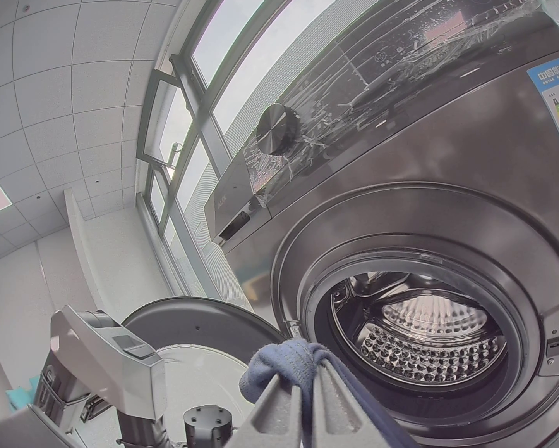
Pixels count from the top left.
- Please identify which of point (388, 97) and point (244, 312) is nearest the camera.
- point (388, 97)
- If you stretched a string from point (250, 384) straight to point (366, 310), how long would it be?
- 57.8 cm
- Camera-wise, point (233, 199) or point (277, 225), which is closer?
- point (277, 225)
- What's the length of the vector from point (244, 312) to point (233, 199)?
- 19.7 cm
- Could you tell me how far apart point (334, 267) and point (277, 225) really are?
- 9.7 cm
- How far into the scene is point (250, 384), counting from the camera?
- 6.9 cm
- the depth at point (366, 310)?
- 53.8 cm
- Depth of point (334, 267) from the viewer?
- 23.4 cm
